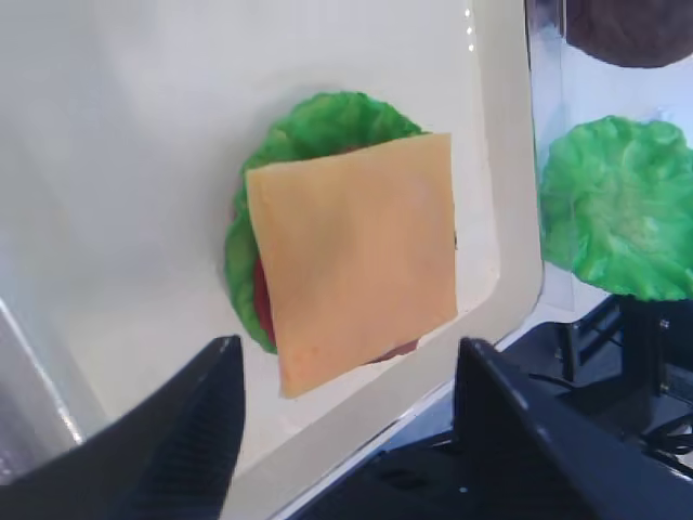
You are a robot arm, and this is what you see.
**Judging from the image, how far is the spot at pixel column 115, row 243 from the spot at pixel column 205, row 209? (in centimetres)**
3.5 cm

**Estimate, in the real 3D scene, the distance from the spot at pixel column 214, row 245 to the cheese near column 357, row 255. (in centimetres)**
6.0 cm

